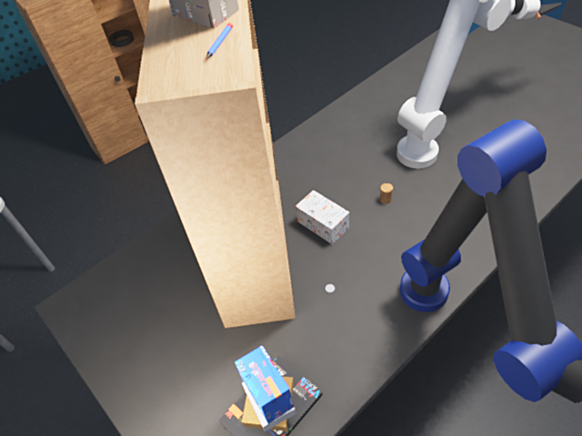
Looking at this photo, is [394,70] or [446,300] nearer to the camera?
[446,300]

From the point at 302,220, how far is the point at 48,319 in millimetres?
694

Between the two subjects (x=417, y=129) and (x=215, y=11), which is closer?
(x=215, y=11)

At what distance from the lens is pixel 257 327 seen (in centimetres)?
122.6

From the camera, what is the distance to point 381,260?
1.316 meters

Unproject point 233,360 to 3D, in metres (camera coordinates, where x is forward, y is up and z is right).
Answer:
(1.179, -0.326, -0.132)

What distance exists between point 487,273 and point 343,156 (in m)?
0.549

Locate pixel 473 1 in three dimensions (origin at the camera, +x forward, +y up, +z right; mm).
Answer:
(1195, 504, 424)

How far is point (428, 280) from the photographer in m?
1.095

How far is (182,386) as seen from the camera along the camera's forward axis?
1.150 m

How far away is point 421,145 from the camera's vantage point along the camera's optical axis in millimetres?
1466

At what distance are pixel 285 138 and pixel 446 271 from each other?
0.732 m

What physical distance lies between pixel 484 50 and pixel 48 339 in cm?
200.1

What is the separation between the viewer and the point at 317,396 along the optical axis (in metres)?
1.091

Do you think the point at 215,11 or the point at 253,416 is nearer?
the point at 215,11

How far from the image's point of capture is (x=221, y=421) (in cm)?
107.6

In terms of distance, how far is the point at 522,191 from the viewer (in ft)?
2.491
